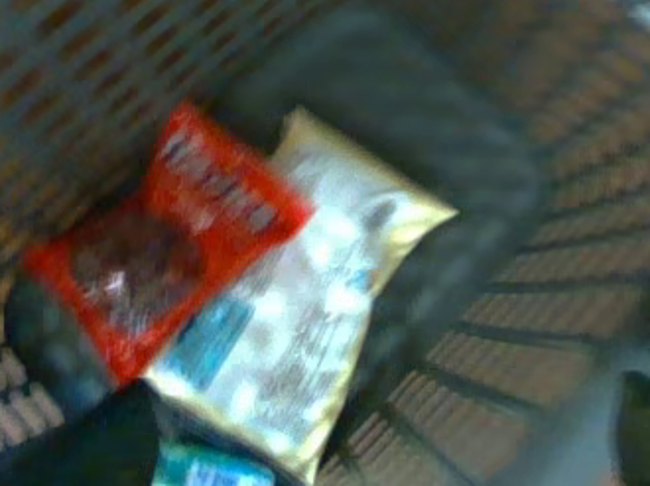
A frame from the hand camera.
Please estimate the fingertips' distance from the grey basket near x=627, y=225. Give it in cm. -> 28.4 cm
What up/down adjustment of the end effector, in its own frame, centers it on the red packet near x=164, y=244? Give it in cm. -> Down by 14.5 cm
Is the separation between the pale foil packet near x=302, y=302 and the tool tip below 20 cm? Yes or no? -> No
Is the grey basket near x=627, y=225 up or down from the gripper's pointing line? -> Down
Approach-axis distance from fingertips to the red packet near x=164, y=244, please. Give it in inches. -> 11.1 in
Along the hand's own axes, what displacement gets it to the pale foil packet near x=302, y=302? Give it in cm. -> Left by 5.8 cm; down by 18.1 cm; forward by 27.1 cm
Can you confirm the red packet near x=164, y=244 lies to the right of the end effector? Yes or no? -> No
